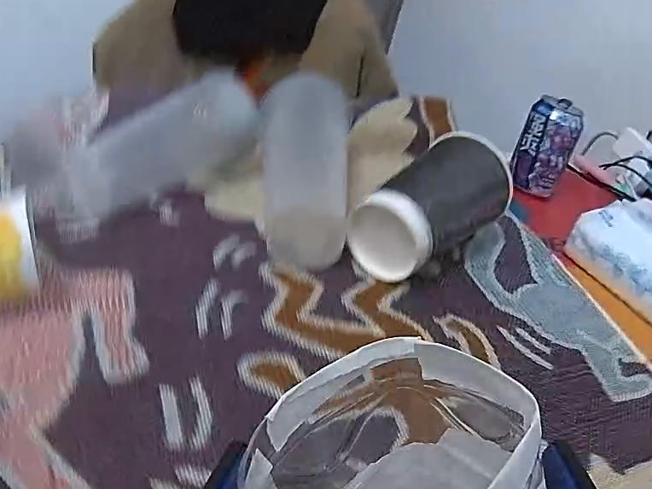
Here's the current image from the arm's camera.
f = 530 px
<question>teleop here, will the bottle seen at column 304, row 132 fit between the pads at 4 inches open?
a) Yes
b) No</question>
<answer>a) Yes</answer>
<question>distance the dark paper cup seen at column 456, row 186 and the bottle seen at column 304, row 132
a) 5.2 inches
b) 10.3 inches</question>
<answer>a) 5.2 inches</answer>
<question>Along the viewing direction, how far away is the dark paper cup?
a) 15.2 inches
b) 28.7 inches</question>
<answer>a) 15.2 inches</answer>
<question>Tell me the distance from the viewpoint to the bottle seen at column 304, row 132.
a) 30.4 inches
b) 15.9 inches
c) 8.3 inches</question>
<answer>b) 15.9 inches</answer>
